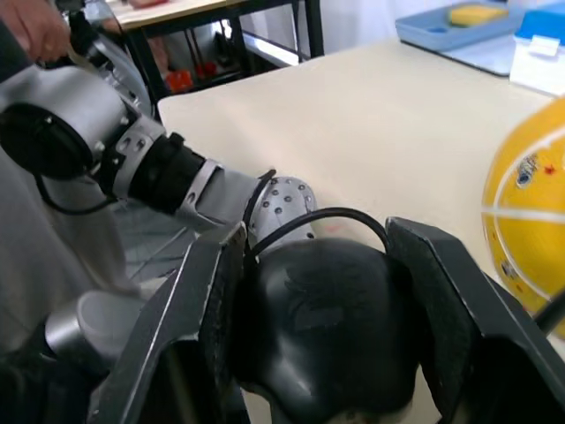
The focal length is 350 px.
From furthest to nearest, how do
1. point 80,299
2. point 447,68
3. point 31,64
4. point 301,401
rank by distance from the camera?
point 447,68 → point 80,299 → point 31,64 → point 301,401

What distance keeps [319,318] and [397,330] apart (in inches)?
0.64

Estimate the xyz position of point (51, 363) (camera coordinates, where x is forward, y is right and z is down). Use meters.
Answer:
(0.325, -0.214, 0.144)

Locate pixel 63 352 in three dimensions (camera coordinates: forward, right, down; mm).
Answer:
(340, -213, 139)

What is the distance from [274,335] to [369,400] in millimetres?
21

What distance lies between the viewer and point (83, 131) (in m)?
0.234

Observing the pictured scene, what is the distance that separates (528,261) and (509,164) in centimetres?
5.7

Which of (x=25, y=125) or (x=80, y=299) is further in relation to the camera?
(x=80, y=299)

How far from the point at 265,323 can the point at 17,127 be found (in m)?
0.240

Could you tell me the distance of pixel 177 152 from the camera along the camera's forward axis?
269mm

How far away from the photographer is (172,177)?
263mm

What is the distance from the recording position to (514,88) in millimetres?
501

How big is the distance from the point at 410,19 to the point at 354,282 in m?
0.819

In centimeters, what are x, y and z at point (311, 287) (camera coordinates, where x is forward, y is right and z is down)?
(7.5, 0.7, 1.6)

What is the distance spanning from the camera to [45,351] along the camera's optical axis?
336 millimetres

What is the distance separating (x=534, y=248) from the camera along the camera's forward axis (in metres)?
0.181

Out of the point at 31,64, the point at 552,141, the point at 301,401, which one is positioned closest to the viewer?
the point at 301,401

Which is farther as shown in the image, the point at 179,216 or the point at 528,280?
the point at 179,216

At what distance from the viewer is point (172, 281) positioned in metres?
0.067

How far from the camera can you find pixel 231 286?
8.0 centimetres

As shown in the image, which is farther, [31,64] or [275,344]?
[31,64]

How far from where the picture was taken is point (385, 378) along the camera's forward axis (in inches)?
2.49

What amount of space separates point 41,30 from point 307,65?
46.4cm
